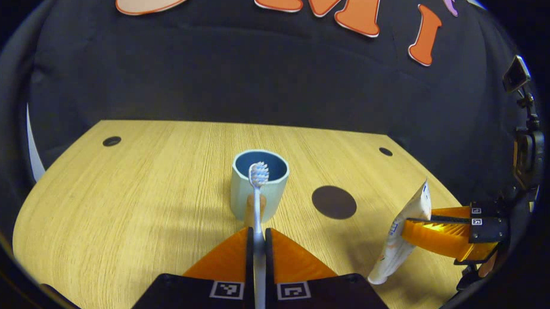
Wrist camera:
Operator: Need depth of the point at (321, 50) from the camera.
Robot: 18.5 in
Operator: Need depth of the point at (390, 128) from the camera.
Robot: 29.3 in
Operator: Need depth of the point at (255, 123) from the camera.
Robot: 24.1 in
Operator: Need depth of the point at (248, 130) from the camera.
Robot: 22.7 in
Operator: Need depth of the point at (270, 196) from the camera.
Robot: 10.2 in
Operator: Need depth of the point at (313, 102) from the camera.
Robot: 23.3 in
